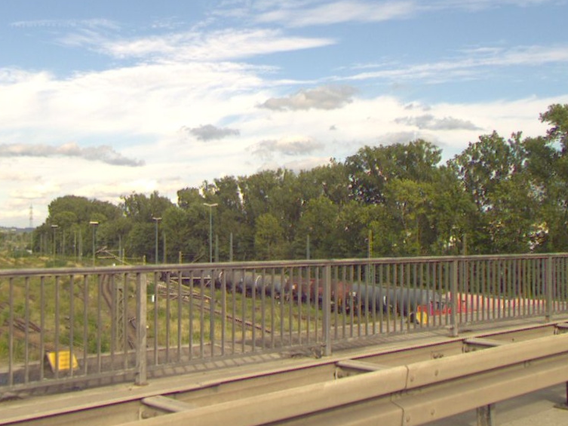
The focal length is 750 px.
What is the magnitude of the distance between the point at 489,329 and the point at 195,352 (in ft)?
170

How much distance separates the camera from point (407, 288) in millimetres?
9198

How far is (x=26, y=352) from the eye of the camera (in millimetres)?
58049

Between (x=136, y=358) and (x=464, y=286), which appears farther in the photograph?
(x=136, y=358)

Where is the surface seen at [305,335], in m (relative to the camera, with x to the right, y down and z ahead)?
(0.25, 1.49, 9.61)

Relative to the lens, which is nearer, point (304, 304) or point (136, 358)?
point (304, 304)

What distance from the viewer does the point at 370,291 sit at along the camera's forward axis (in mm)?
8650

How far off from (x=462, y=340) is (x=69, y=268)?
5.37 m

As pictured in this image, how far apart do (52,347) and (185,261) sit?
63.6m

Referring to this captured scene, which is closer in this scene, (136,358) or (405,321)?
(405,321)

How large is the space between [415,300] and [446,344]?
0.66m

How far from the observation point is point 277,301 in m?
7.54

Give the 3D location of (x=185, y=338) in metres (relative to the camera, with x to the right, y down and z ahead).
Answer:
(-9.19, 11.25, 68.92)

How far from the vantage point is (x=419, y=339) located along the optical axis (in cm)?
930

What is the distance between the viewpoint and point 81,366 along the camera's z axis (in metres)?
57.4

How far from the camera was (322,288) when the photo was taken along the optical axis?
320 inches

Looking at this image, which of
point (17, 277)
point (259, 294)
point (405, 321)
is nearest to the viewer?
point (17, 277)

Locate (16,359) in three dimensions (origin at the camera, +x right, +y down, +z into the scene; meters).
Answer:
(-20.86, 11.08, 56.16)

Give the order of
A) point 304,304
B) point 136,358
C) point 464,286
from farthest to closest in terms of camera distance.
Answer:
point 136,358 > point 464,286 > point 304,304

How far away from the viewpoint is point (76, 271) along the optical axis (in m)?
5.74

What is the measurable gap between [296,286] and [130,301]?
208 centimetres

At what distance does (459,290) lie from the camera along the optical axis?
9.96 m

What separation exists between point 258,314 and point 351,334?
233 cm
